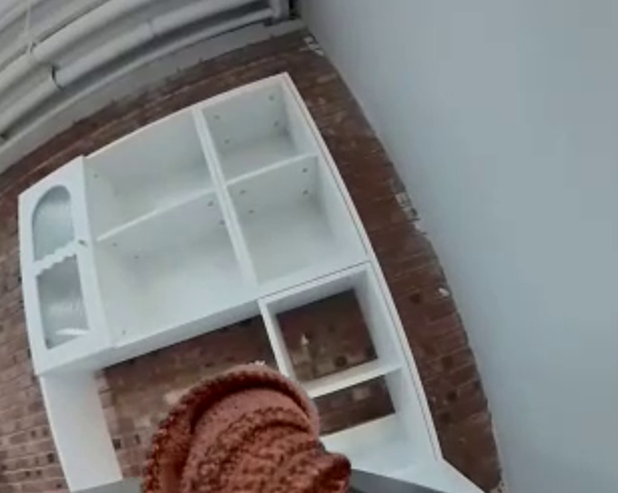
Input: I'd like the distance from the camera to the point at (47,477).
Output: 30.1 inches
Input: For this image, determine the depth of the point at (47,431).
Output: 33.0 inches
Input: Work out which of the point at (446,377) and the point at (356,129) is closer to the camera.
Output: the point at (446,377)
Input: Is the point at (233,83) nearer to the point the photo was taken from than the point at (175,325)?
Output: no
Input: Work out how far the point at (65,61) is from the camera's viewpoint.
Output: 41.8 inches
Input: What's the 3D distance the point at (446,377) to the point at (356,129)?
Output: 39.8 inches
